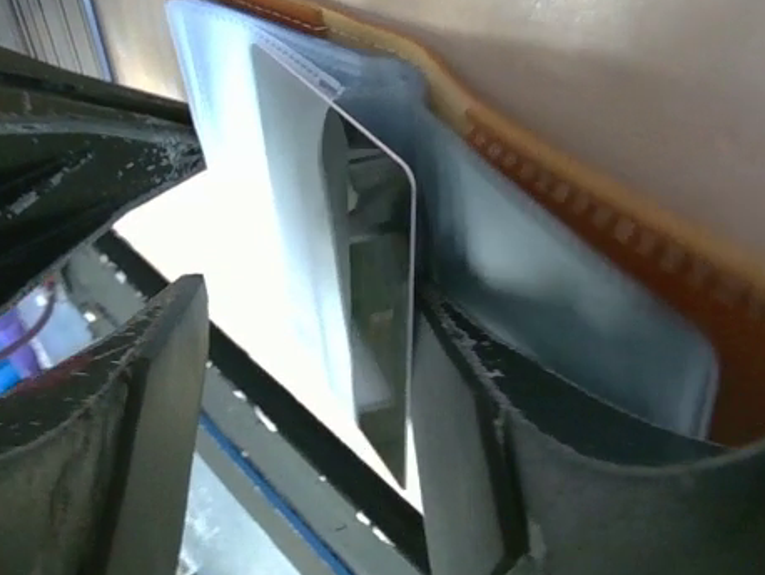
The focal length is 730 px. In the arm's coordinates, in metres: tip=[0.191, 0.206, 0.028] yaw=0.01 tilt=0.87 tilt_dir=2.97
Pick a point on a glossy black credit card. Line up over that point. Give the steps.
Glossy black credit card: pixel (368, 284)
Where the gripper would land: (325, 274)
Gap right in the picture ≈ 0.012 m
Gap up in the picture ≈ 0.009 m
Picture right, in the arm's axes = (cos(yaw), sin(yaw)) = (cos(0.01), sin(0.01)) = (1.000, 0.010)
Picture up, in the arm's axes = (-sin(yaw), cos(yaw)) = (-0.010, 1.000)
Move = gap right × picture right + gap up × picture up = 0.012 × (1.000, 0.010) + 0.009 × (-0.010, 1.000) = (0.012, 0.009) m
Target = tip + move = (0.191, 0.206) + (0.012, 0.009) = (0.203, 0.215) m
Length of the move = √(0.012² + 0.009²) = 0.015 m
Lined up before moving (within 0.02 m)? 0.015 < 0.02, so yes
